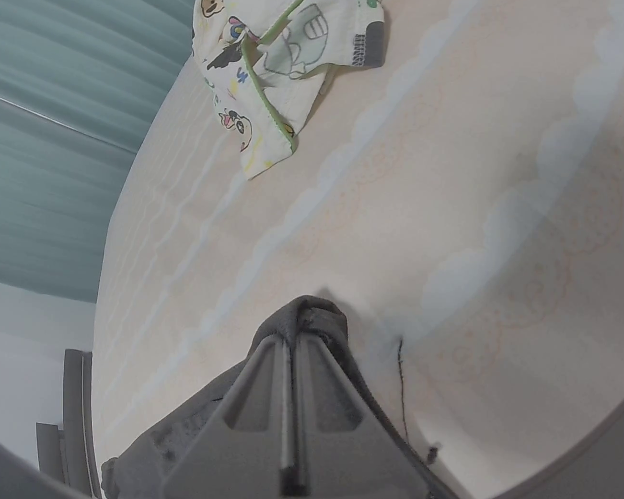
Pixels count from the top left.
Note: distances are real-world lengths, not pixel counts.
The spot at 209,265 and the spot at 82,314: distance? -> around 250.2 cm
Looking from the camera, how much further away is the spot at 209,265 than the spot at 320,156? -> around 5.6 cm
Could you figure out which of the spot at 82,314 and the spot at 109,66 is farther away? -> the spot at 82,314
Could you estimate how far the spot at 445,77 is from the camera? -> around 8.8 cm
Which lies at the greater depth: the spot at 157,259 or the spot at 84,105? -> the spot at 84,105
Give the 3D distance separating the spot at 84,105 and the spot at 157,259. -> around 141.5 cm
